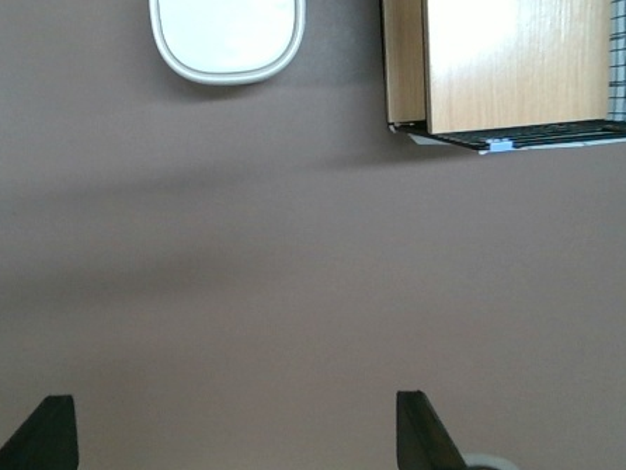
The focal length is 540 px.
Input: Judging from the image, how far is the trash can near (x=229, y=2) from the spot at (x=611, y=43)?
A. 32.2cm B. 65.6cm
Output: A
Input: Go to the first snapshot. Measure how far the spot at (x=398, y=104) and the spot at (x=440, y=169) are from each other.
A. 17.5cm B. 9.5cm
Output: B
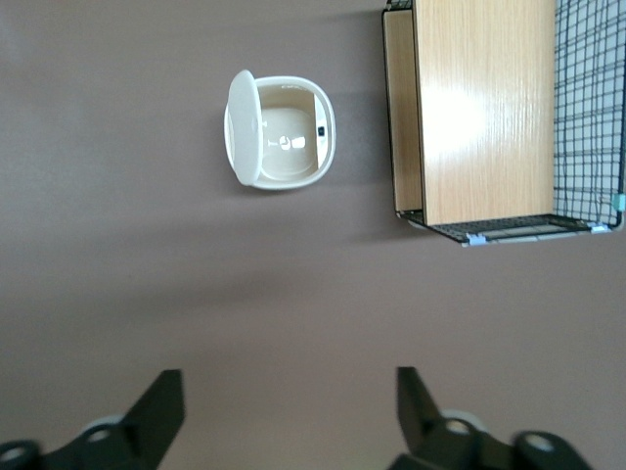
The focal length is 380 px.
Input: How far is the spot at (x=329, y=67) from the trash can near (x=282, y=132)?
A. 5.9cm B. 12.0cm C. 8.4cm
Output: B
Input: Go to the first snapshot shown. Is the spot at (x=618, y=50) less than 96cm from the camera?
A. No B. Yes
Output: B
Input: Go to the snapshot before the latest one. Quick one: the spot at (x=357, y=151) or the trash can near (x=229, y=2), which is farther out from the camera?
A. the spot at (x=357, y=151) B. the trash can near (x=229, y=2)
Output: A
